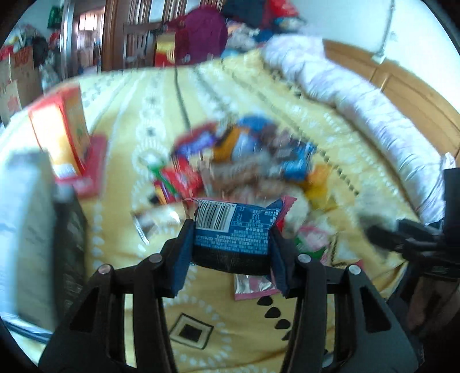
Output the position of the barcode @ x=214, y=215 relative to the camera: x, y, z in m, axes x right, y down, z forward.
(-0.007, 0.019, 0.102)
